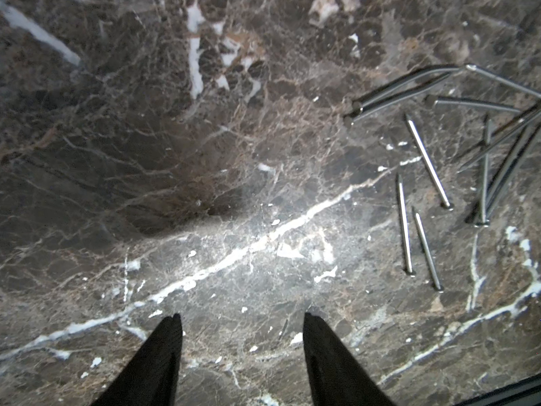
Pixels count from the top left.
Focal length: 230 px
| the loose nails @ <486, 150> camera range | 17 cm |
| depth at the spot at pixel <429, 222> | 18 cm |
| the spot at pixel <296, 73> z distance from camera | 13 cm |
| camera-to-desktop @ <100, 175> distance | 11 cm |
